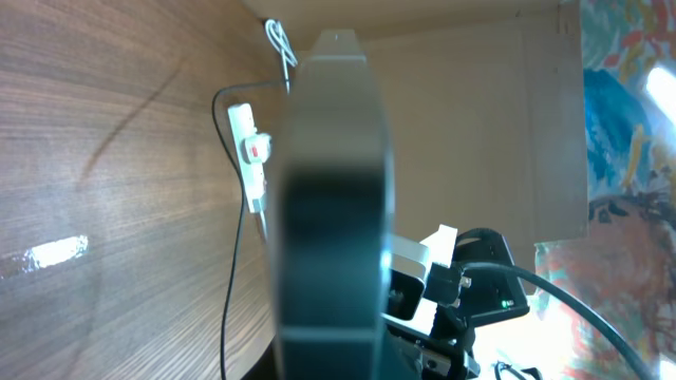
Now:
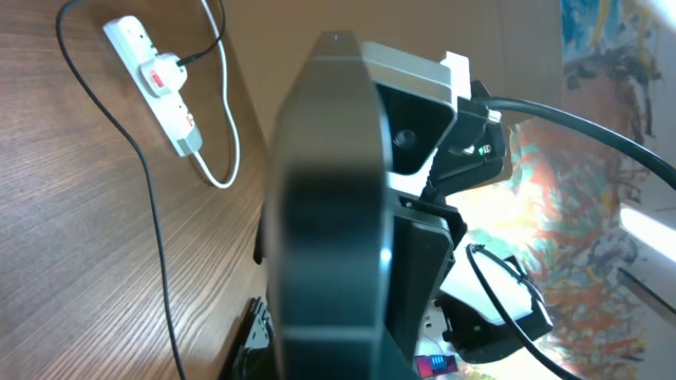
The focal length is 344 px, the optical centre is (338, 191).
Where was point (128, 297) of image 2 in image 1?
[192, 315]
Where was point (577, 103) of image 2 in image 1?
[609, 238]
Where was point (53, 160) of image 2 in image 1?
[178, 195]
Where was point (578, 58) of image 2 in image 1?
[609, 195]
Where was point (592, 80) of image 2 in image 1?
[623, 218]
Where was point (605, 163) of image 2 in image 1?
[641, 305]
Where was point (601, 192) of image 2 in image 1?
[637, 337]
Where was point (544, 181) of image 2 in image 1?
[573, 311]
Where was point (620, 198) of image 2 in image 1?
[659, 349]
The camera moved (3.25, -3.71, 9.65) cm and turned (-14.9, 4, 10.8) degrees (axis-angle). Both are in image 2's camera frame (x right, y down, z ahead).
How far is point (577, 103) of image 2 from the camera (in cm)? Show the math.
In image 1: (609, 238)
Lens distortion: small
With the camera's turn undone = (609, 238) rotated by (14.9, -4, -10.8) degrees = (572, 101)
Shift in x = 572 − 577 = -5 px, too small to triangulate
Estimated depth ≈ 236.5 cm
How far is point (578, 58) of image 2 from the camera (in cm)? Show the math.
In image 1: (609, 195)
Lens distortion: small
With the camera's turn undone = (609, 195) rotated by (14.9, -4, -10.8) degrees = (572, 57)
Shift in x = 572 − 578 = -6 px, too small to triangulate
Estimated depth ≈ 226.1 cm
